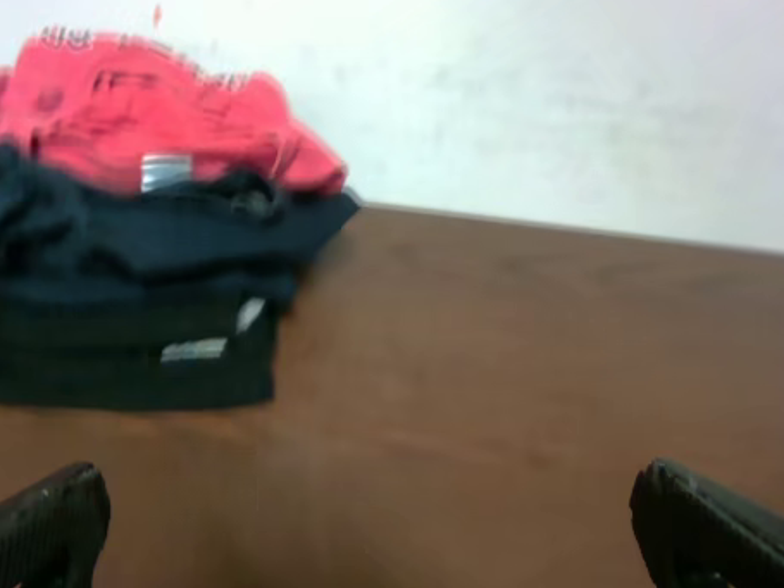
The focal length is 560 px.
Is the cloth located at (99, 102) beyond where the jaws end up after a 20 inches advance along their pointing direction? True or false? false
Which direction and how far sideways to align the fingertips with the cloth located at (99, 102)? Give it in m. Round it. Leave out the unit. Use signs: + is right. -0.20
